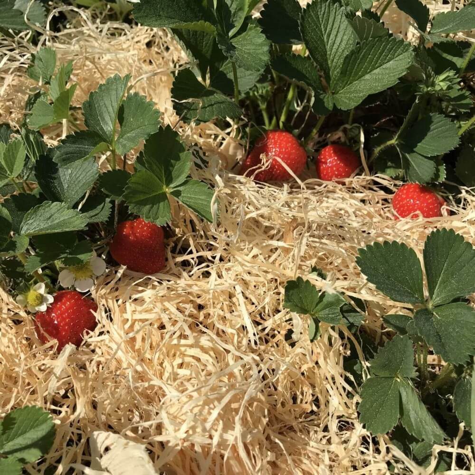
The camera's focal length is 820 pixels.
The red strawberry at pixel column 272, row 150 is at a depth of 50.5 centimeters.
The distance between the lens and the green stem at pixel column 235, row 83 is 49.3 centimeters.
From where the picture was taken, the green leaf at pixel column 370, row 70 is about 47.7 centimeters away.
The white strawberry flower at pixel column 82, row 274 has a depth from the camera of 45.7 centimeters.
